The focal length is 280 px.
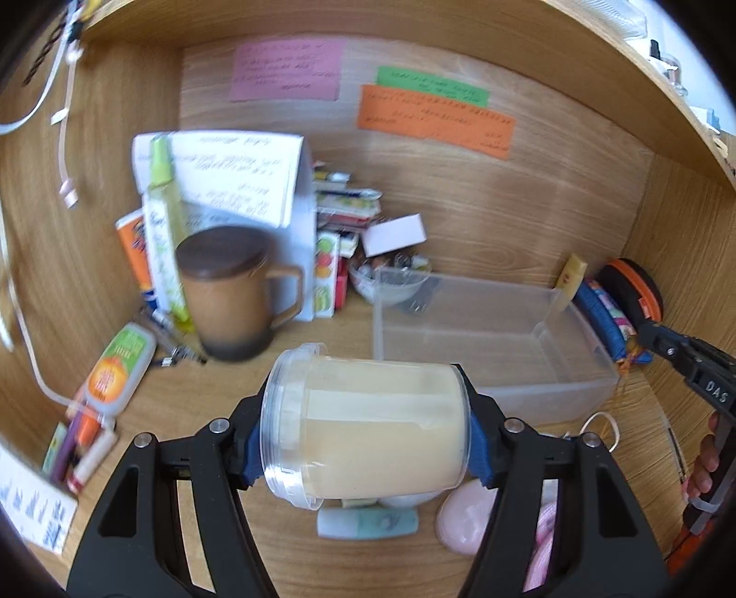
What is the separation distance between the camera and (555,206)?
13.97 inches

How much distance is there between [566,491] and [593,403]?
0.249 meters

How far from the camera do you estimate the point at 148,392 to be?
207 mm

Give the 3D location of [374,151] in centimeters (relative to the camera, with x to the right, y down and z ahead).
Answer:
(0.9, -18.7, 32.8)

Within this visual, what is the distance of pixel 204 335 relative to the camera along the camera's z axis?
23.6 centimetres

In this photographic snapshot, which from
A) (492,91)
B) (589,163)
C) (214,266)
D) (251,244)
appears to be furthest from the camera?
(589,163)

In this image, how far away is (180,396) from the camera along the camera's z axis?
0.216 meters

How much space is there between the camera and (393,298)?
33.0cm

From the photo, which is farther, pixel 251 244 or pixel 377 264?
pixel 377 264

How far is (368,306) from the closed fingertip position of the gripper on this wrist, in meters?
0.238

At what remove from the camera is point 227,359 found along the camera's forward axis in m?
0.255

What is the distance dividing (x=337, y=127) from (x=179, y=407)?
0.361m

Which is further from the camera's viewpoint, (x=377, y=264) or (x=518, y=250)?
(x=518, y=250)

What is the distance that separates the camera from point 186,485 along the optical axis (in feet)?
0.493

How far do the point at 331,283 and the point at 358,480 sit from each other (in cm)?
25.1

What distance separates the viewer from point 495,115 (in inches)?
11.26

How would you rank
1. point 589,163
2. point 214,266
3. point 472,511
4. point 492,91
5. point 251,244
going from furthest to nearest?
1. point 589,163
2. point 492,91
3. point 251,244
4. point 214,266
5. point 472,511

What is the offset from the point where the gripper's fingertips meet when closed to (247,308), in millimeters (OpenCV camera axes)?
(-105, -25, 102)

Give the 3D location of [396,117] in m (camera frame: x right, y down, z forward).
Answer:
(0.036, -0.225, 0.300)

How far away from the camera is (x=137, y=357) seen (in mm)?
211

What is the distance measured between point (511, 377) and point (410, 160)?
297 millimetres

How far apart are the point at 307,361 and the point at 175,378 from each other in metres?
0.233

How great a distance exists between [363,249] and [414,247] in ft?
0.334

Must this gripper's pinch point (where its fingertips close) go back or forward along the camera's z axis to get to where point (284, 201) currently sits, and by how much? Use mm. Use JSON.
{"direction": "forward", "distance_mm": 62}

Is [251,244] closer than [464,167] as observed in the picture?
Yes

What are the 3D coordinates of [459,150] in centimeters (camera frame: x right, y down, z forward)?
(12.1, -19.3, 32.2)

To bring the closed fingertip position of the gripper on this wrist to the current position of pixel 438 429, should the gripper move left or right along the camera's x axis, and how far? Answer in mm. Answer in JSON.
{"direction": "right", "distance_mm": 22}
